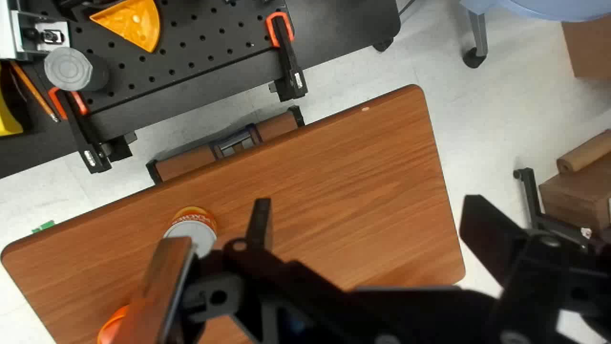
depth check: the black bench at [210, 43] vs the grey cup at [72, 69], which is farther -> The black bench.
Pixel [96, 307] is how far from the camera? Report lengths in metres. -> 0.458 metres.
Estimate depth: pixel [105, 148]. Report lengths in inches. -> 17.9 inches.
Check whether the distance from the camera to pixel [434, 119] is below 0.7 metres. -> No.
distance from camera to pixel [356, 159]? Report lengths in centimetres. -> 49.7 centimetres.
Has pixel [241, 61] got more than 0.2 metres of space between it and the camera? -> Yes.
